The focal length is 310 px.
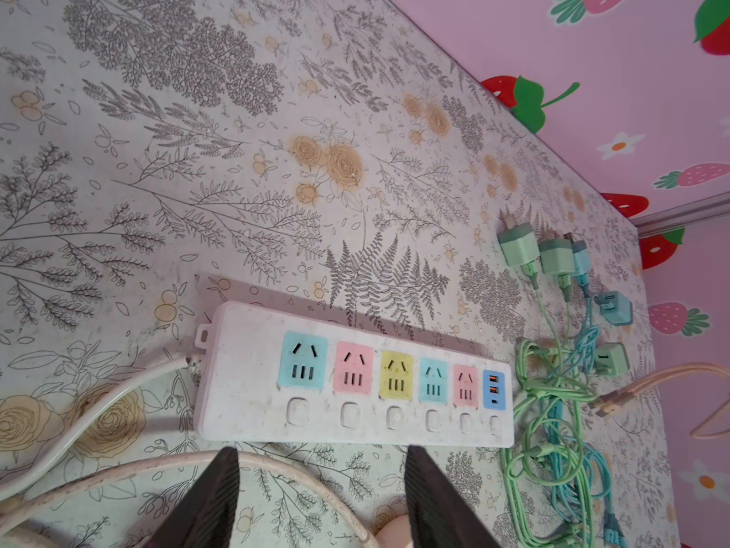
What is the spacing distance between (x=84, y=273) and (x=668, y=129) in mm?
821

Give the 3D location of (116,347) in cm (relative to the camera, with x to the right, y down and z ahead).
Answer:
(-15.2, 4.2, 16.7)

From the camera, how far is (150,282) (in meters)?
0.185

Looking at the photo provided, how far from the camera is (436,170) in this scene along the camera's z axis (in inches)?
15.33

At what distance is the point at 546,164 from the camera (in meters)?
0.570

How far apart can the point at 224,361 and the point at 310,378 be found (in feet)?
0.195

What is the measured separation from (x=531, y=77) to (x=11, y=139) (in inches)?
24.42

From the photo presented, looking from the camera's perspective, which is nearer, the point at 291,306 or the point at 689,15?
the point at 291,306

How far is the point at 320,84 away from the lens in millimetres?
307

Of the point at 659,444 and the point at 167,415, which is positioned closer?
the point at 167,415

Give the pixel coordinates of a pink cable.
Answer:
[691, 368]

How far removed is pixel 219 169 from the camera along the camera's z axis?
0.749 ft

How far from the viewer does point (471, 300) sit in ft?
1.241

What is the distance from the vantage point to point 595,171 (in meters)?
0.684

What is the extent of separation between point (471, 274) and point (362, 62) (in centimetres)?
25.7

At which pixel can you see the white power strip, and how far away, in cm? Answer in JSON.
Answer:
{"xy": [354, 394], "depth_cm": 22.5}

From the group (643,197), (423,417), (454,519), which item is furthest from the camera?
(643,197)

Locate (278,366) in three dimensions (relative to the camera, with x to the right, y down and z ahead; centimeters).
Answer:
(-5.8, 5.8, 19.5)

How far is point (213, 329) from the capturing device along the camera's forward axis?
18.4cm
